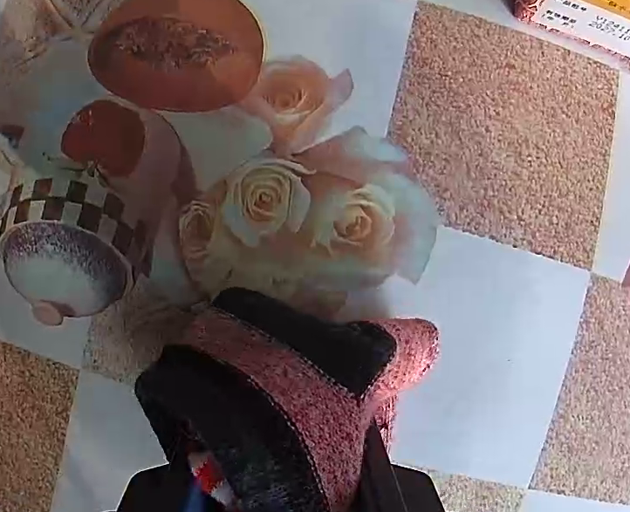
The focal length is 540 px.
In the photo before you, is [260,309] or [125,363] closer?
[260,309]

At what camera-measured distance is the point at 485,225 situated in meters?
0.140

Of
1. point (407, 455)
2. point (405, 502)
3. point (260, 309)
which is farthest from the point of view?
point (407, 455)

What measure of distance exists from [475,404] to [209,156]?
98mm

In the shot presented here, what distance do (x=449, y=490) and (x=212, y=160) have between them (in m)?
0.111

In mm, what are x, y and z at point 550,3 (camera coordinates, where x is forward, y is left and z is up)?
(127, -65, 70)

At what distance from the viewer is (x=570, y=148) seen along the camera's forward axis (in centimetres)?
14.0

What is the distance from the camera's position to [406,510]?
8.5 cm

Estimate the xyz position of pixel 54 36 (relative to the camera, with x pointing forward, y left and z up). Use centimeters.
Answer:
(14.6, 8.0, 7.1)

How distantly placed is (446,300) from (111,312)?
0.297 ft

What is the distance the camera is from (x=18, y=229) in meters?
0.143

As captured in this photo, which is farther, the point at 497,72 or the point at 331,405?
the point at 497,72

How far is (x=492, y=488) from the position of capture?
134mm

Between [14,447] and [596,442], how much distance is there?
0.173 m

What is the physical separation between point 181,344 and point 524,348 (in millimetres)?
90

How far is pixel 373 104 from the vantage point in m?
0.142

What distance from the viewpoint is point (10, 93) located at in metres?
0.145

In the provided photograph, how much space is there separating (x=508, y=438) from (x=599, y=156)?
84 millimetres

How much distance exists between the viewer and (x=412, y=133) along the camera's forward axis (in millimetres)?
141

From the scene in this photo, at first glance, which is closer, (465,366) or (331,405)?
(331,405)

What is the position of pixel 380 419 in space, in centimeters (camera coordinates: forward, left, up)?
(11.1, -1.4, -3.5)

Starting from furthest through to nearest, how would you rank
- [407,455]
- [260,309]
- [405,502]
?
[407,455], [260,309], [405,502]

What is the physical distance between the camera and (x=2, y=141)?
0.145m
